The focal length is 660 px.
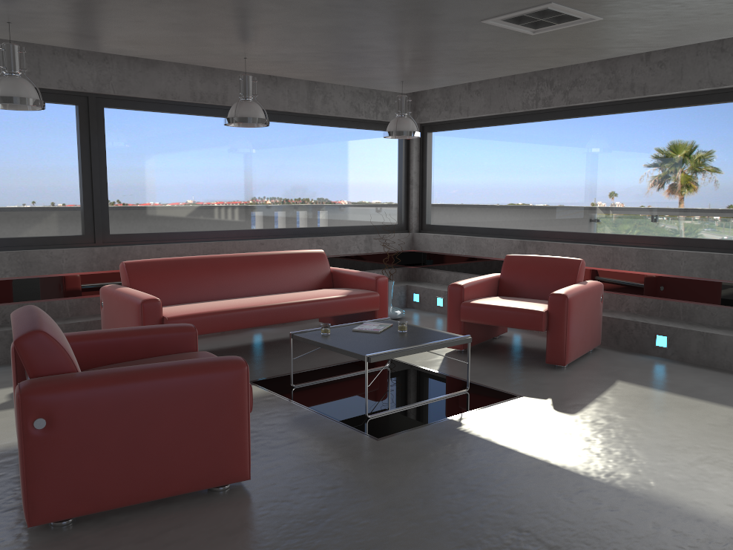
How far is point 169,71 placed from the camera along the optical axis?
6.80 metres

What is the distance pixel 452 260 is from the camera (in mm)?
8620

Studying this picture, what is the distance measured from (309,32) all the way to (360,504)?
10.7 feet

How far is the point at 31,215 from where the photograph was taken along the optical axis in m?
6.25

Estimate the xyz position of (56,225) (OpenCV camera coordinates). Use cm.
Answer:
(-300, -48, 640)

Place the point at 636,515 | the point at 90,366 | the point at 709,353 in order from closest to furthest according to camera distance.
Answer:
1. the point at 636,515
2. the point at 90,366
3. the point at 709,353

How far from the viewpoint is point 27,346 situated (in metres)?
2.96

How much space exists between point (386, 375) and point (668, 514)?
272cm

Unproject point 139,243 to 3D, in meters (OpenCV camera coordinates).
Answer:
(-2.35, -0.33, 6.85)

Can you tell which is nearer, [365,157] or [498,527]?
[498,527]

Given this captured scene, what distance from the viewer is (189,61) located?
5792 millimetres

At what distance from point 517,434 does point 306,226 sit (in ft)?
15.5

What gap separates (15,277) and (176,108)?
91.9 inches

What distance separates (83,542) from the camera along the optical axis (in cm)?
283

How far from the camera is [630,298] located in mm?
6720

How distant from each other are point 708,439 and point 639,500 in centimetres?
113

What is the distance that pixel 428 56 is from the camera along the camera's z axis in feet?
18.2

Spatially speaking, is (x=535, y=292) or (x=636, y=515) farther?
(x=535, y=292)

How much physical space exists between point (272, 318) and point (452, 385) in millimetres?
1738

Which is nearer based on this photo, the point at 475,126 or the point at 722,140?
the point at 722,140

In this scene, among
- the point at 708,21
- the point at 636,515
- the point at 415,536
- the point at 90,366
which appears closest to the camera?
the point at 415,536

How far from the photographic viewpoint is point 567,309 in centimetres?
556

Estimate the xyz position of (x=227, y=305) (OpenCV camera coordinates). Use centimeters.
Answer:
(-122, 27, 577)
